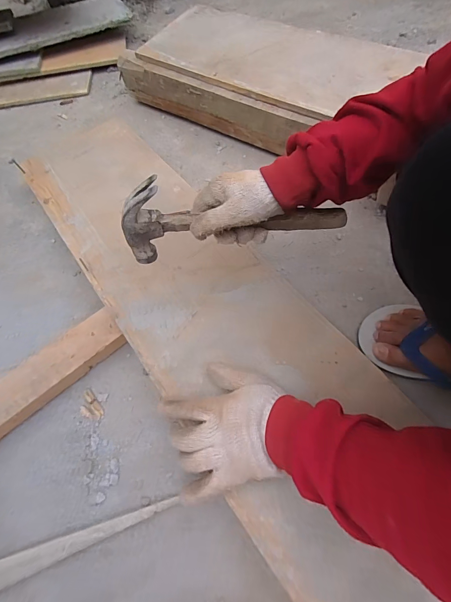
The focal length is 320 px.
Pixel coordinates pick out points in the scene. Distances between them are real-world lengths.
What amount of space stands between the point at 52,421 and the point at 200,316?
0.834 ft

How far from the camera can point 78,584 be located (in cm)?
42.8

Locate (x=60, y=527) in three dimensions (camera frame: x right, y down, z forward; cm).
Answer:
(-19.7, 25.8, 44.1)

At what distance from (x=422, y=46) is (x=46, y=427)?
1.153 m

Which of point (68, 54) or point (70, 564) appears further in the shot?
point (68, 54)

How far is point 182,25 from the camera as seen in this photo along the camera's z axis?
606 mm

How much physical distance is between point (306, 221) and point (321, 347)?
0.588 ft

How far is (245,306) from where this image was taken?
18.91 inches

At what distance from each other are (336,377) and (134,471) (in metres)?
0.288

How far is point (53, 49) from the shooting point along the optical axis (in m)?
0.740

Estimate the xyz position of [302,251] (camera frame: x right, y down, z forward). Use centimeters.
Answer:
(13.7, -9.5, 54.9)

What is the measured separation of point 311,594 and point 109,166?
0.665m

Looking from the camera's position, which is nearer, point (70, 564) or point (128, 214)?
point (128, 214)

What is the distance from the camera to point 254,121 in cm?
56.5

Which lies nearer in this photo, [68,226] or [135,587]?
[135,587]

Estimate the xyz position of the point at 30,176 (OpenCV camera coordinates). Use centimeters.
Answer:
(-38.1, -24.8, 57.9)

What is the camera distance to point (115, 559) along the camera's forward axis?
16.96 inches

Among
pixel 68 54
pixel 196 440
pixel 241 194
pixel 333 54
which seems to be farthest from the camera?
pixel 68 54

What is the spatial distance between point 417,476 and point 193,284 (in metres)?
0.336

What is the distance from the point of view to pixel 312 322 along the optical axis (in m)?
0.469

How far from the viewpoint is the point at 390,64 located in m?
0.499

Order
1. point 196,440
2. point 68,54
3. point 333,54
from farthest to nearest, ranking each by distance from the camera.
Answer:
point 68,54
point 333,54
point 196,440

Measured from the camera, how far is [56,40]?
0.736 meters
